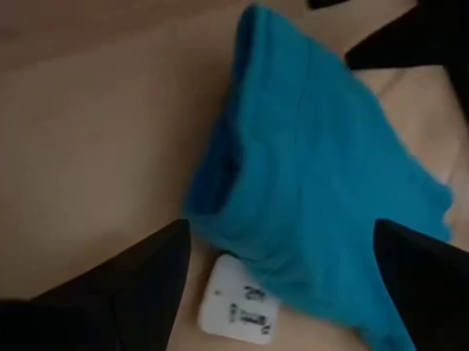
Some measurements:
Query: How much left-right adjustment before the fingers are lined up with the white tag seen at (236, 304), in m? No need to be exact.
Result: left 0.02 metres
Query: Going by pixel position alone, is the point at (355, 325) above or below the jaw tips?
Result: below
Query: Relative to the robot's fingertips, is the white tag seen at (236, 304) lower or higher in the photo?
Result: lower
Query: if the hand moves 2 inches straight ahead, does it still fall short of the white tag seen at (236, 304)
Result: no
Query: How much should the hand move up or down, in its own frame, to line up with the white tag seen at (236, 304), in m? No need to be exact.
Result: down 0.06 metres
